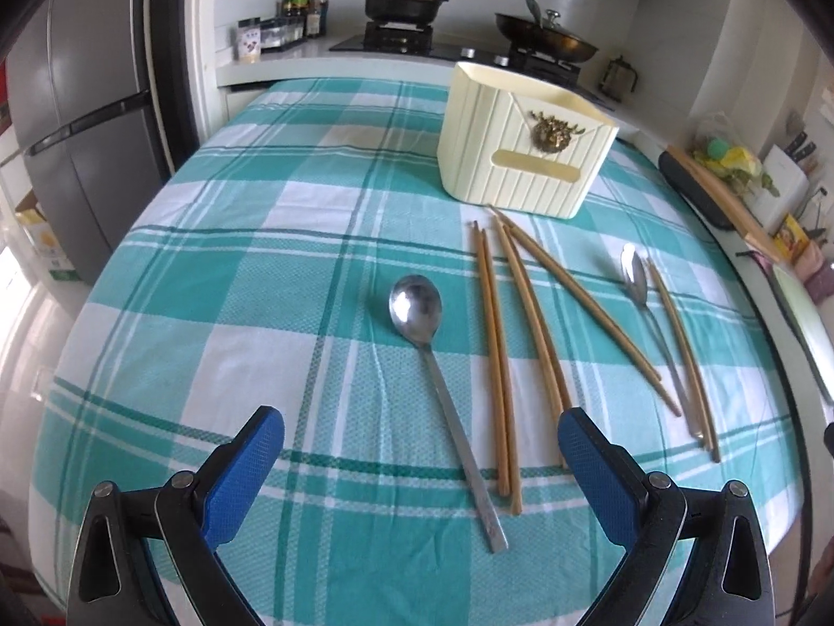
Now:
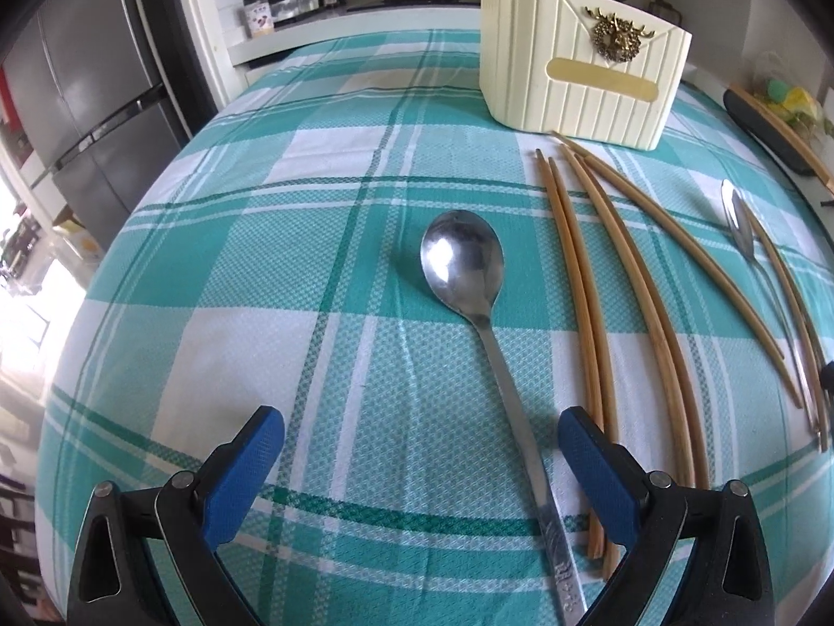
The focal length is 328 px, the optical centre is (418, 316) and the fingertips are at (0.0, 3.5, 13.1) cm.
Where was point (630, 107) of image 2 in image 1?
[555, 187]
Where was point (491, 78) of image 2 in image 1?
[447, 156]
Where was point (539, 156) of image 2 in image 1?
[475, 227]
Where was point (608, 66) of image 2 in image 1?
[541, 156]
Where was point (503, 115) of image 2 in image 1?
[452, 188]
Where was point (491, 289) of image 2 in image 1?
[433, 327]
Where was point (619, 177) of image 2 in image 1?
[535, 245]
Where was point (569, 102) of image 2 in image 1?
[505, 182]
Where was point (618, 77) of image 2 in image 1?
[548, 164]
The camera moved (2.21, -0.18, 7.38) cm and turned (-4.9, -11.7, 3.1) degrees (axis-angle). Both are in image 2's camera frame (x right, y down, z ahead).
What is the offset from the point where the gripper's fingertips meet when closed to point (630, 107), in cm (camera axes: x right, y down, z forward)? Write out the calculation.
Same point in image 1: (555, 187)
Lens distortion: too large to triangulate
Depth by eye ≈ 17.7 cm
Right of the camera ≈ 16.6 cm
Down from the camera ≈ -16.3 cm
From the fingertips = (right, down, depth) - fingertips = (16.6, -16.3, 17.7) - (0.0, 3.5, 13.1) = (16.6, -19.8, 4.6) cm
Between the fingers? no
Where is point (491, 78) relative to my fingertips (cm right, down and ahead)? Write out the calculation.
Same point in image 1: (447, 156)
Lens distortion: too large to triangulate
Depth by eye ≈ 20.9 cm
Right of the camera ≈ 5.9 cm
Down from the camera ≈ -19.3 cm
From the fingertips = (right, down, depth) - fingertips = (5.9, -19.3, 20.9) - (0.0, 3.5, 13.1) = (5.9, -22.8, 7.8) cm
Between the fingers? no
